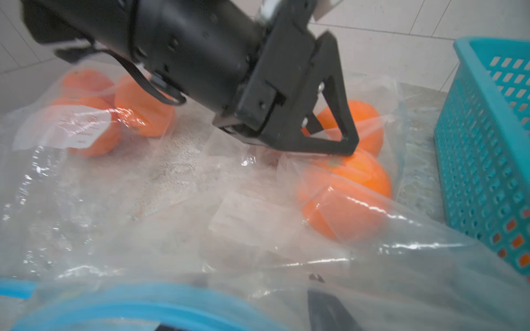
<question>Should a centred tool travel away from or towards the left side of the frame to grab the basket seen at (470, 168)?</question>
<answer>away from</answer>
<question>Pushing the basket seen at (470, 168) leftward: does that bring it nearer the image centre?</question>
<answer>yes</answer>
